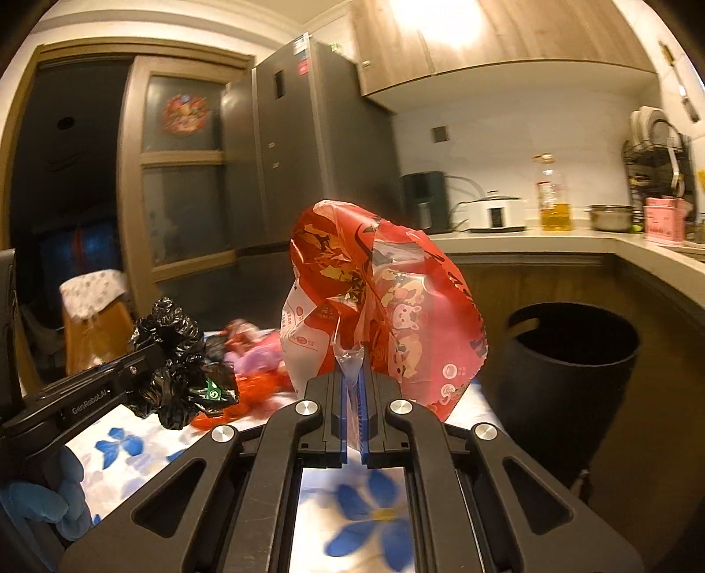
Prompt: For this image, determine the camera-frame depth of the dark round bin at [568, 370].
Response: That's 210 mm.

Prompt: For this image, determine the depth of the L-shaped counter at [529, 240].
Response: That's 703 mm.

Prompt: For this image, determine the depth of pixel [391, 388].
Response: That's 99 mm.

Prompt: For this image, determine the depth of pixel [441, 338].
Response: That's 122 mm.

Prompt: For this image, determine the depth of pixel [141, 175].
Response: That's 960 mm.

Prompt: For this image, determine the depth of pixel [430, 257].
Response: That's 126 mm.

